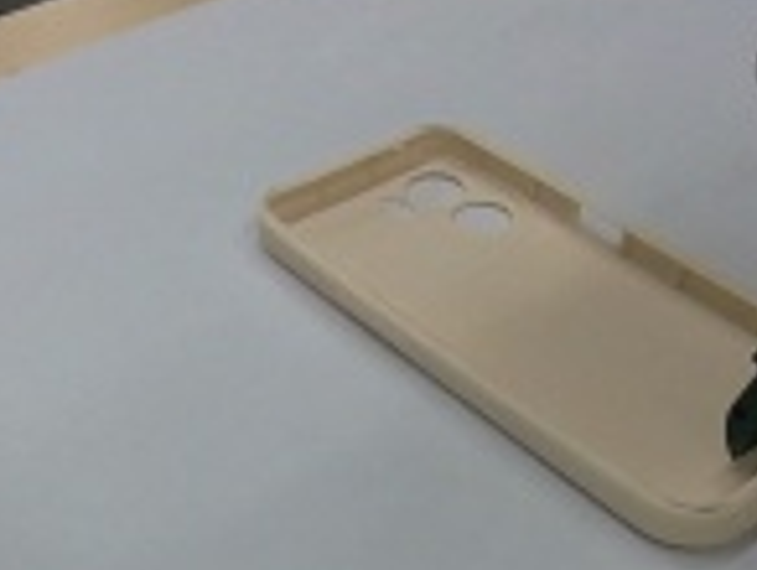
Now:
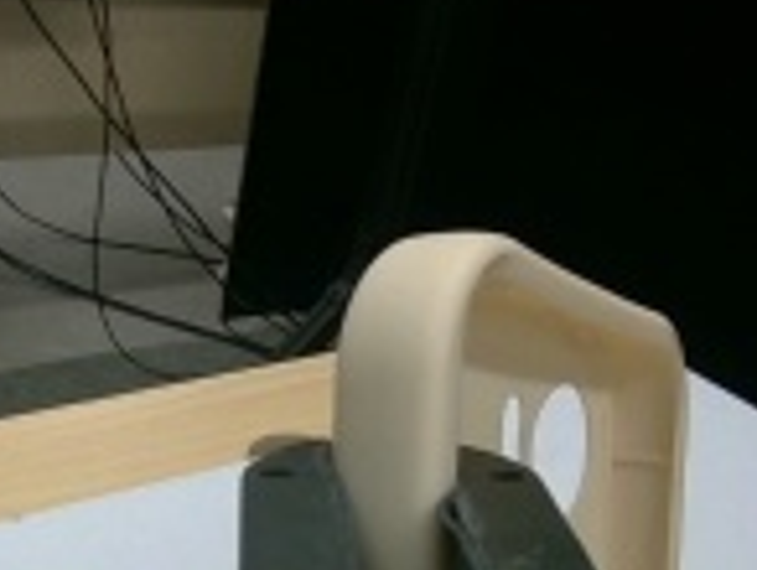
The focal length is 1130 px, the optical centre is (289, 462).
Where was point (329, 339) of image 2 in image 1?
hidden
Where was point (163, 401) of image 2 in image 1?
out of view
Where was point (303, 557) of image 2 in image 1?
on the gripper
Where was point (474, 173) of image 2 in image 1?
out of view
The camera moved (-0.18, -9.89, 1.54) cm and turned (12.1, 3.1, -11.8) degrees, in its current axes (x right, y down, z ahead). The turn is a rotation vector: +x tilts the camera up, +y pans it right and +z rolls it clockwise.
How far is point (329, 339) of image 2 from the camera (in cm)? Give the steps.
Match in image 1: hidden, so can't triangulate
Estimated depth ≈ 158.6 cm
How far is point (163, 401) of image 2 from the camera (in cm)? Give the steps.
Match in image 1: out of view, so can't triangulate
Estimated depth ≈ 56.3 cm
